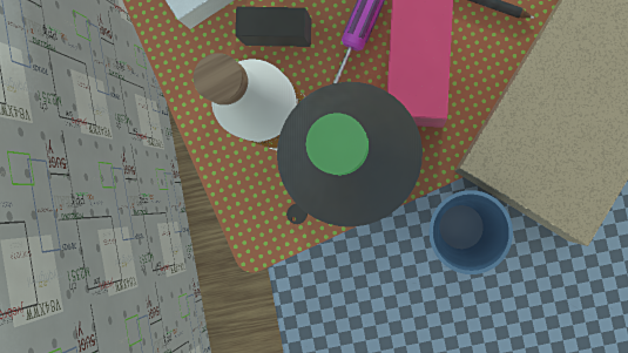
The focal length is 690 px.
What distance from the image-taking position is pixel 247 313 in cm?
140.5

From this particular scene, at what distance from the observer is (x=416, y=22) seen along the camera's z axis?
0.575m

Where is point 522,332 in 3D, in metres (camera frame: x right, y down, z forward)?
(0.191, 0.143, 0.625)

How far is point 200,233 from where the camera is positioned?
1.422 metres

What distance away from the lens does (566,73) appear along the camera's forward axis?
1.828 ft

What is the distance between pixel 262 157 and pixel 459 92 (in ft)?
0.643

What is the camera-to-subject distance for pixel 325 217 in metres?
0.412

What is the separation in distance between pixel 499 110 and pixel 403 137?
20.1cm

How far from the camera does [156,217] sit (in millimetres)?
1262

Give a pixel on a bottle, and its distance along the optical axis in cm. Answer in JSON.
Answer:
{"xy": [348, 154], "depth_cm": 33.9}

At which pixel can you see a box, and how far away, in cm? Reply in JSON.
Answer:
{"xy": [274, 26], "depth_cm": 62.2}

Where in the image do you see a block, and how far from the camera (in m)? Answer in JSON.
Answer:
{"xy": [421, 49], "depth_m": 0.573}

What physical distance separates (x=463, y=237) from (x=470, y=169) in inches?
3.57

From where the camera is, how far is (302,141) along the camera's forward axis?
1.255 feet

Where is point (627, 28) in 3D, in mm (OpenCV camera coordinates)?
(262, -124, 551)

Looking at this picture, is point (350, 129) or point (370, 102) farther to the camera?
point (370, 102)

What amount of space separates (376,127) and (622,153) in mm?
282

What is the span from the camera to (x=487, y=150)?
56.4 cm
